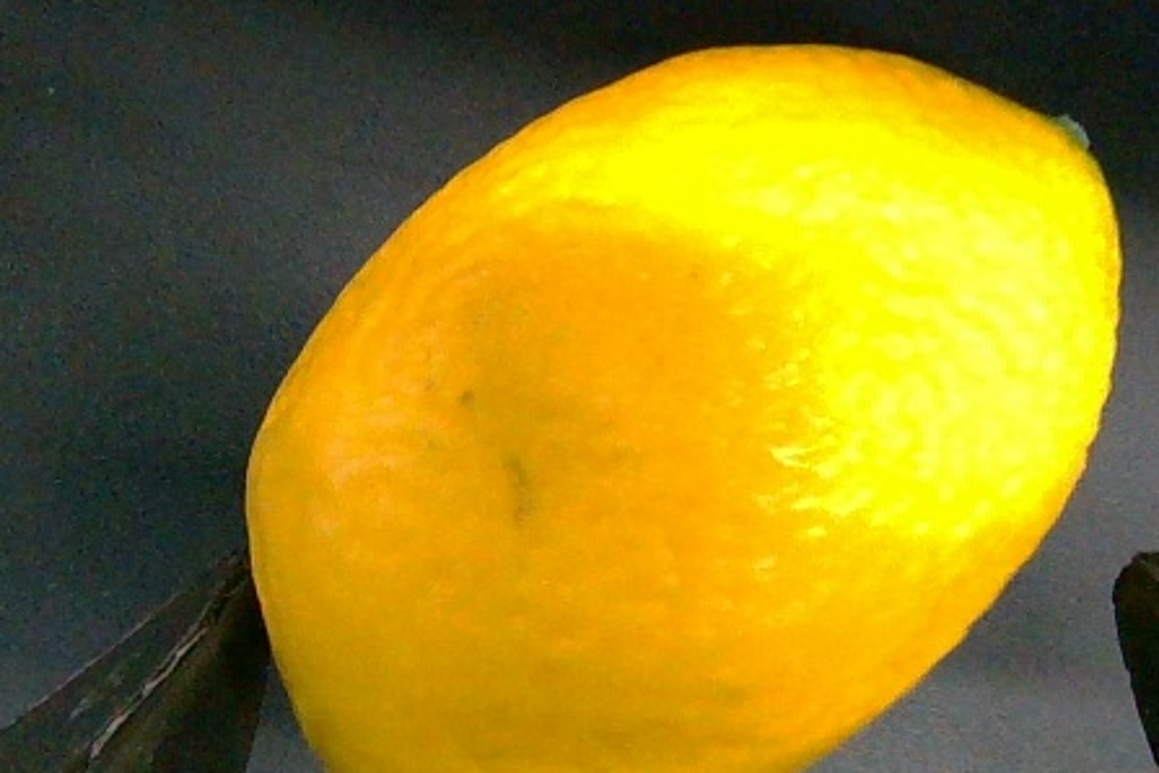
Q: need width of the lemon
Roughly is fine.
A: 55 mm
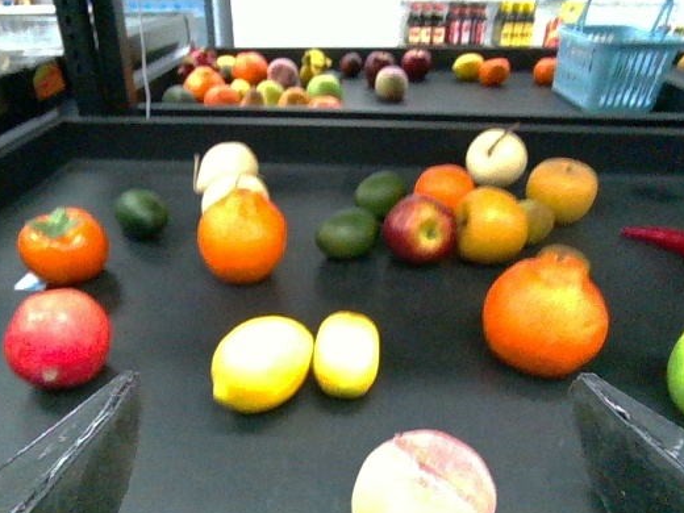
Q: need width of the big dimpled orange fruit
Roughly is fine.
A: 102 mm
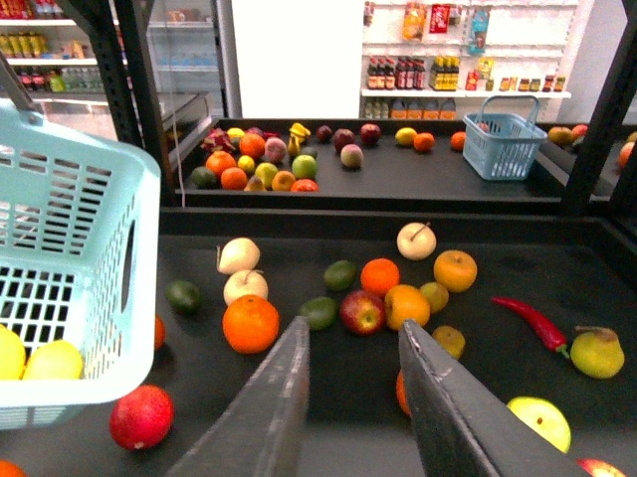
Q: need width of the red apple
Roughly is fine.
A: 80 mm
